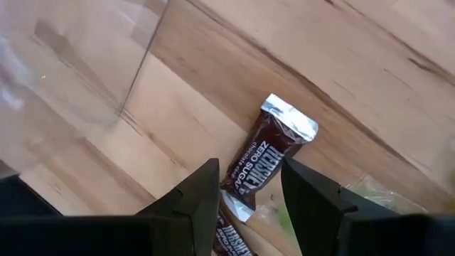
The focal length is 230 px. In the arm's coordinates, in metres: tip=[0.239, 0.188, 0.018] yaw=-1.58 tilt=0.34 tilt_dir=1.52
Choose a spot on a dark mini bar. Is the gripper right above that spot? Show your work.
Dark mini bar: pixel (269, 163)
Where the gripper would land: (262, 153)
Gap right in the picture ~ 0.004 m
Gap up in the picture ~ -0.005 m
Picture right, in the arm's axes = (cos(yaw), sin(yaw)) = (cos(-1.58), sin(-1.58)) = (-0.009, -1.000)
Picture up, in the arm's axes = (-sin(yaw), cos(yaw)) = (1.000, -0.009)
Move = gap right * picture right + gap up * picture up = 0.004 * (-0.009, -1.000) + (-0.005) * (1.000, -0.009) = (-0.005, -0.004) m
Target = tip + move = (0.239, 0.188) + (-0.005, -0.004) = (0.234, 0.184) m
Distance to move = sqrt((-0.005)**2 + (-0.004)**2) = 0.006 m
Lined up (within 0.02 m)? 0.006 < 0.02, so yes
